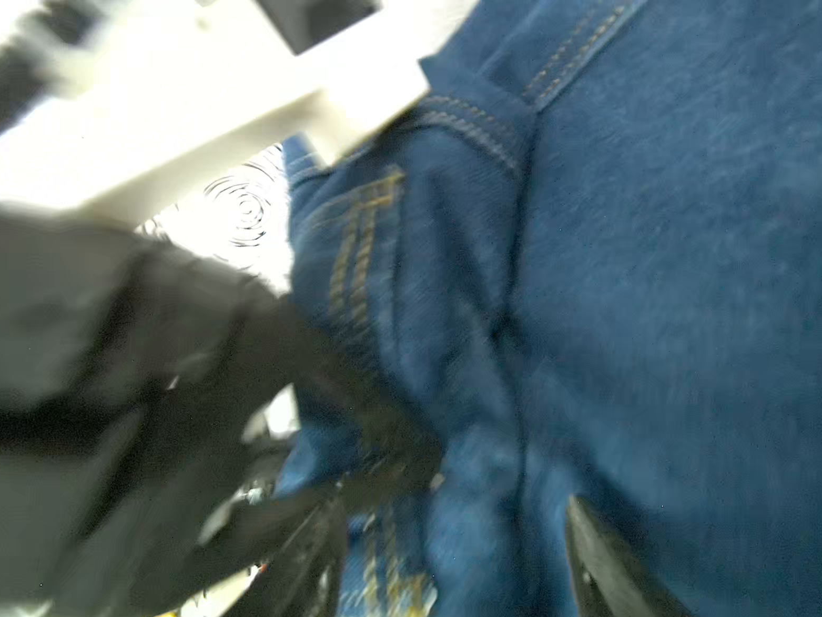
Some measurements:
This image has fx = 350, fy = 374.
You're looking through the wrist camera. How would you move to aim straight at the denim, in cm? Answer in JSON. Count right and down as positive. Answer: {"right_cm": 4.6, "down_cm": -6.0}
Would the hand remain short of the denim following a 4 centimeters forward move along its axis? Answer in JSON. Answer: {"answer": false}
